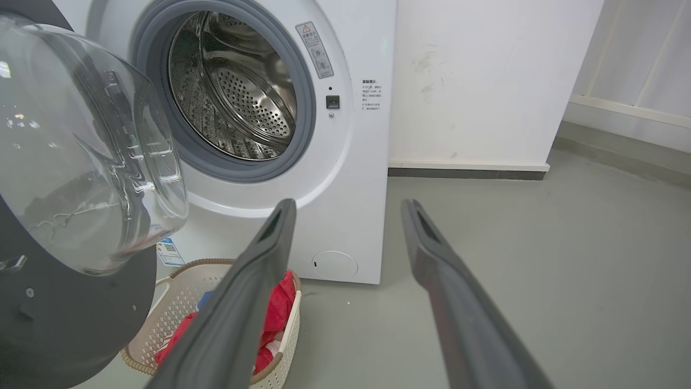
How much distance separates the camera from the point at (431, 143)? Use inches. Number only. 42.4
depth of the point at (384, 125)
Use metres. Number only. 0.445
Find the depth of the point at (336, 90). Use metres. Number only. 0.443
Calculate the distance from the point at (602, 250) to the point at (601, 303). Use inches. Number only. 8.8
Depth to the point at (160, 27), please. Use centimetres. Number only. 43.0
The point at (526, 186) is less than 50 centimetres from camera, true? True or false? false
